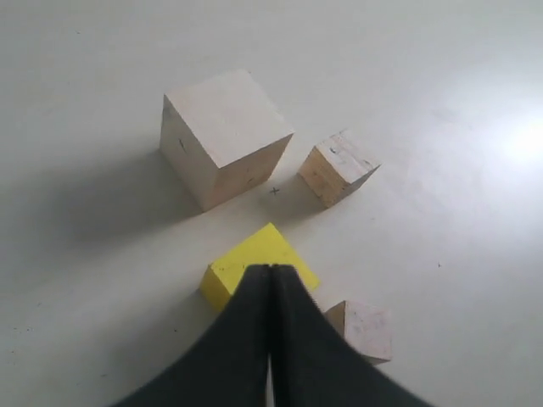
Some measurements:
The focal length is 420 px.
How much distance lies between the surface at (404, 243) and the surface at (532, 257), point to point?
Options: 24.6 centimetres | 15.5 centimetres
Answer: 15.5 centimetres
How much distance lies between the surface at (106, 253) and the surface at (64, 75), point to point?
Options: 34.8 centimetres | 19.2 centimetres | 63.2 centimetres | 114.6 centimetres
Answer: 19.2 centimetres
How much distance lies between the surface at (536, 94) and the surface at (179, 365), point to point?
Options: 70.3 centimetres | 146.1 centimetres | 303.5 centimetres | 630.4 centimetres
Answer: 70.3 centimetres
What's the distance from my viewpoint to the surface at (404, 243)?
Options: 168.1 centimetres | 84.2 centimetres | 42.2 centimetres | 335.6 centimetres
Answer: 42.2 centimetres
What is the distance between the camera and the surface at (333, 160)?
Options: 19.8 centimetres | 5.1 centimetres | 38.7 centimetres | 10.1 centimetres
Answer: 38.7 centimetres
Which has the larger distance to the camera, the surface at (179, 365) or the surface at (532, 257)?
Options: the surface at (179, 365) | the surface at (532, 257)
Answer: the surface at (532, 257)
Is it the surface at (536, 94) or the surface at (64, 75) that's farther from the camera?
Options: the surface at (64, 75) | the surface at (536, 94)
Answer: the surface at (536, 94)
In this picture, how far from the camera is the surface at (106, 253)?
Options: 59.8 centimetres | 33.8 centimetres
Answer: 33.8 centimetres
